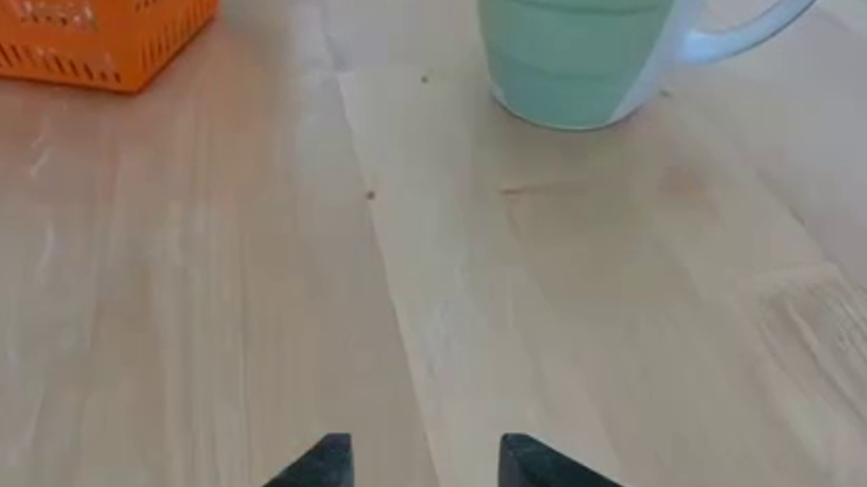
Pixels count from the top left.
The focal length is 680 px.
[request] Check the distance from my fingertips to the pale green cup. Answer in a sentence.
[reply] The gap between the jaw tips and the pale green cup is about 18 centimetres.
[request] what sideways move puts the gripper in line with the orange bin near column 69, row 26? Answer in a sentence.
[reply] Lining my fingers up with the orange bin takes a sideways move of 13 centimetres to the left.
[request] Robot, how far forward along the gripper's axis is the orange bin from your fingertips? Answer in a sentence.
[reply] To be level with the orange bin, the gripper must still advance 21 centimetres.
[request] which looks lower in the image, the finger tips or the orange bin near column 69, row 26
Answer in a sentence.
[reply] The finger tips are lower in the image.
